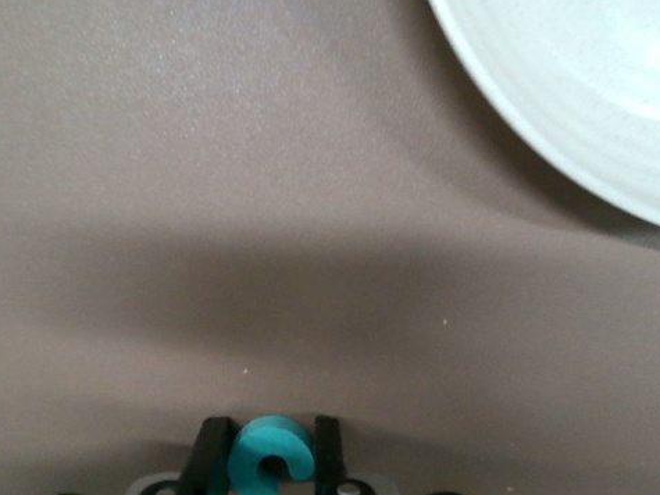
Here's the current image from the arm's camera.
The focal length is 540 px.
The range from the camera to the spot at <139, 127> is 141 mm.
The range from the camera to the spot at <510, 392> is 162 mm.
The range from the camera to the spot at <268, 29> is 141 mm.
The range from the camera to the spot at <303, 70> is 143 mm.
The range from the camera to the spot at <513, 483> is 167 mm.
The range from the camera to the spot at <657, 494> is 172 mm.
